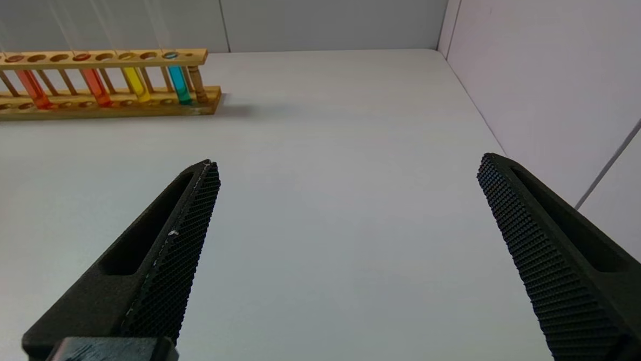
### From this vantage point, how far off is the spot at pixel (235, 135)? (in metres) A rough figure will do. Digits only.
0.48

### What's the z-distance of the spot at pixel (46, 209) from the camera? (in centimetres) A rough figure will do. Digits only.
34

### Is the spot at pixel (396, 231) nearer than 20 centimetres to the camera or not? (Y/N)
N

